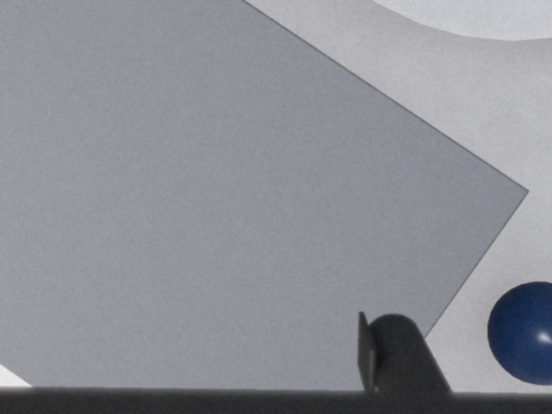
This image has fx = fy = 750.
Question: If I'm looking through this camera, how far away is the ball at pixel column 541, row 334 in cm? Reply in plain English.
Answer: The ball at pixel column 541, row 334 has a depth from the camera of 27.1 cm.

Question: From the camera's viewpoint, is pixel column 425, row 77 closer in than the box at pixel column 148, row 183? Return a boolean.
Answer: false

Question: Measure the ball at pixel column 541, row 334 to the box at pixel column 148, row 183, straight line. [cm] Reply in plain English.
Answer: A straight line from the ball at pixel column 541, row 334 to the box at pixel column 148, row 183 would be 15.1 cm long.

Question: Along the viewing direction, how far away is pixel column 276, row 120 in cm? Reply in plain English.
Answer: Pixel column 276, row 120 appears at a camera distance of 24.9 cm.

Question: Could you estimate how far pixel column 274, row 301 is from the camera in cm? Reply in plain English.
Answer: From where the picture was taken, pixel column 274, row 301 is about 25.3 cm away.

